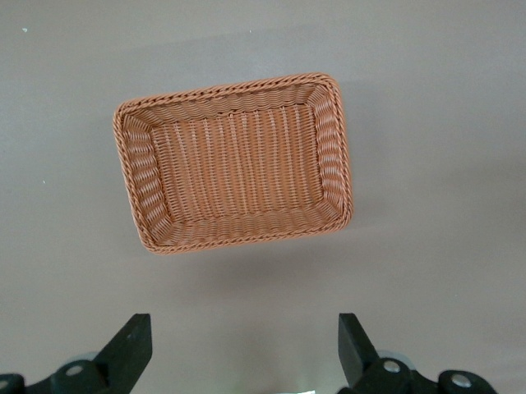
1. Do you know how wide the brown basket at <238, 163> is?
9.4 inches
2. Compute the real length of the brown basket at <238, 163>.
13.4 inches
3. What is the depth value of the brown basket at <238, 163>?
21.2 inches
